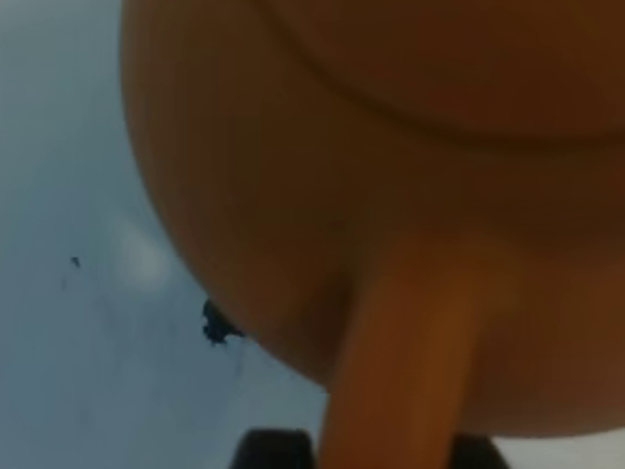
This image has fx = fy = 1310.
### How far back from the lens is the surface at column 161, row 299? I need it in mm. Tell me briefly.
It's about 208 millimeters away.

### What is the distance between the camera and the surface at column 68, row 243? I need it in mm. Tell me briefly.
I'd say 212 millimeters.

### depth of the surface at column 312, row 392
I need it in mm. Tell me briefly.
Roughly 204 millimeters.

